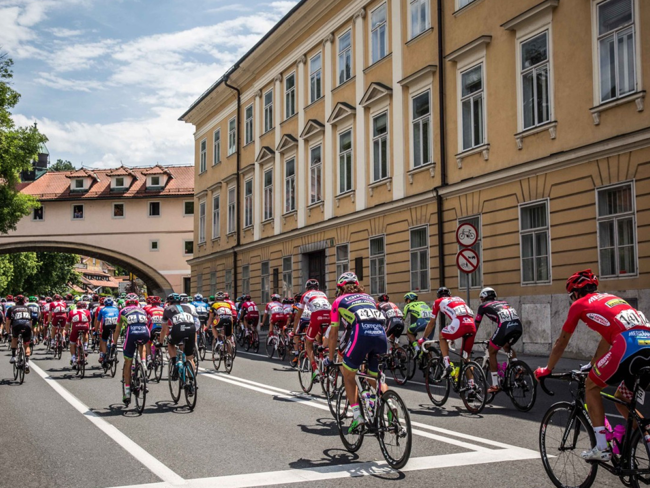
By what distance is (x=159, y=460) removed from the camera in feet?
26.0

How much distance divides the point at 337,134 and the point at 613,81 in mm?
13691

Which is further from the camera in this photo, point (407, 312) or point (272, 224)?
point (272, 224)

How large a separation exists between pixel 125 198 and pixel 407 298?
52831mm

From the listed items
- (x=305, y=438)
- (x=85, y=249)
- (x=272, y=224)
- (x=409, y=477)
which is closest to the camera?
(x=409, y=477)

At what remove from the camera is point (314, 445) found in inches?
344

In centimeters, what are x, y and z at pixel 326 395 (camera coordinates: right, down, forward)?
(3, 229, 1204)

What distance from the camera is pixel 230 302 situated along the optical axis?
2006cm

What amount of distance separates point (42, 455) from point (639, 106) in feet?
44.0

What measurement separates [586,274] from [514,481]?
6.16 feet

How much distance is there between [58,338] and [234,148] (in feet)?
66.2

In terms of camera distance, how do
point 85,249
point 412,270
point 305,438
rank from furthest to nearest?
point 85,249 > point 412,270 > point 305,438

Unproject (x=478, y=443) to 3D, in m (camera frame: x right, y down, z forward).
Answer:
(1.67, 2.17, 8.71)

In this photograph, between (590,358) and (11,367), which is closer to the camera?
(590,358)

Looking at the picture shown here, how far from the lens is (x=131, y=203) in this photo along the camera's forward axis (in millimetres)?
66108

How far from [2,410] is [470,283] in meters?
13.4

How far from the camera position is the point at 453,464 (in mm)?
7591

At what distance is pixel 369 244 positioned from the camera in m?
27.2

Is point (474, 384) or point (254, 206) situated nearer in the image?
point (474, 384)

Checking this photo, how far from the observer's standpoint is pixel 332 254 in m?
30.0

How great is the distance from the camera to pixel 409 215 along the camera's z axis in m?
24.7

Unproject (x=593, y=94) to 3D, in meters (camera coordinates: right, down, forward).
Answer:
(5.89, -3.28, 17.62)

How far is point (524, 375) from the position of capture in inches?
444
